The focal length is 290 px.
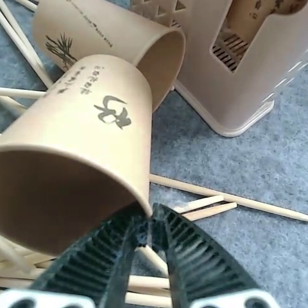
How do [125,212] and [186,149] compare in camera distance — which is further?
[186,149]

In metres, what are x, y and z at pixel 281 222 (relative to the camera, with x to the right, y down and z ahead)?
(0.094, 0.051, 0.209)

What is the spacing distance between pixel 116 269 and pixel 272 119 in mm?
208

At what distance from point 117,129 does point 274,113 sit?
0.186 m

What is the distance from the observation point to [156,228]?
11.1 centimetres

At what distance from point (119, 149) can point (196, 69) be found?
5.16 inches

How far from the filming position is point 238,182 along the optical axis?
8.57 inches

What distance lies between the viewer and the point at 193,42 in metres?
0.200

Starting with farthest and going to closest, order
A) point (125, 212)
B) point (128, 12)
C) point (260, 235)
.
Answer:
1. point (260, 235)
2. point (128, 12)
3. point (125, 212)

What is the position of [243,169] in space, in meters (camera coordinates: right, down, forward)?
(0.070, 0.012, 0.223)

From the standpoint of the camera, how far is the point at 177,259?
90mm

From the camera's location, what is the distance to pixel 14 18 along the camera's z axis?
0.243 meters

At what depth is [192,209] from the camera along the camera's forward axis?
19.6 cm

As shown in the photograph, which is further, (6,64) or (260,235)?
(6,64)

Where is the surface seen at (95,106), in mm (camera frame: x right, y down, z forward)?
(-23, -19, 116)

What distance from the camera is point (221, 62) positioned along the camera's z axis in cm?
19.0

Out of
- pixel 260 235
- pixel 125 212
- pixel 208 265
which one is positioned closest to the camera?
pixel 208 265

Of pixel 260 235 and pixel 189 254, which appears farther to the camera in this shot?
pixel 260 235

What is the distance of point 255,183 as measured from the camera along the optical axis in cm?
21.9

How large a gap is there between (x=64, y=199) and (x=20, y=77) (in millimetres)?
123

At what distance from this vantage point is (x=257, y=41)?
0.159m

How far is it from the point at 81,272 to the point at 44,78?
177 mm

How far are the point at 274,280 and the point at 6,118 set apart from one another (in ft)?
0.706
